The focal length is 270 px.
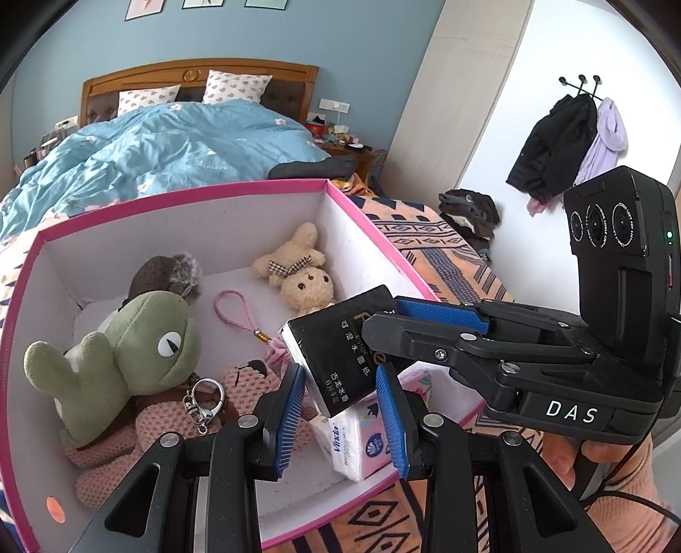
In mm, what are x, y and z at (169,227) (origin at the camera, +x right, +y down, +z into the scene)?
(-150, -47, 200)

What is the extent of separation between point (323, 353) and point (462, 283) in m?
0.341

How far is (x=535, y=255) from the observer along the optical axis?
1.213 meters

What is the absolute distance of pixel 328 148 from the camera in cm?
174.6

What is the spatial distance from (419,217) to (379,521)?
51.7 cm

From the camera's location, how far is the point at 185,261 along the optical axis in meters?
0.185

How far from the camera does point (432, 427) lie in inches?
2.72

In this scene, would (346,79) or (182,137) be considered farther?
(346,79)

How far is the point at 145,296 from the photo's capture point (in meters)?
0.131

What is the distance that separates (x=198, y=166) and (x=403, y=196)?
71.29 inches

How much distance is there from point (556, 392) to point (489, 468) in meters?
0.032

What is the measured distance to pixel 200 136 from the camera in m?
0.992

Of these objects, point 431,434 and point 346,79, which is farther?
point 346,79

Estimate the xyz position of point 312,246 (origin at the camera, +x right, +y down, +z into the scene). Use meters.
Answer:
(-0.029, -0.032, 0.276)

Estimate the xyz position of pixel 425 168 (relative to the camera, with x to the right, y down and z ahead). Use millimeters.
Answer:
(658, -856, 1911)

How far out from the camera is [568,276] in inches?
40.45

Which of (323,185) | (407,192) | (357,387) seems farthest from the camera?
(407,192)

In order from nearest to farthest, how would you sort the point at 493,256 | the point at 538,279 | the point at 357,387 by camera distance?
the point at 357,387 < the point at 538,279 < the point at 493,256

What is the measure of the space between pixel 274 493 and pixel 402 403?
13.9 cm

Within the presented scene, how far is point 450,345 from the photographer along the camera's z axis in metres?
0.096

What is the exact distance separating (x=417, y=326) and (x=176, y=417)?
0.137 meters

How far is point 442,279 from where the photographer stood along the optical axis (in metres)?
0.381

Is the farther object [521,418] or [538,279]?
[538,279]
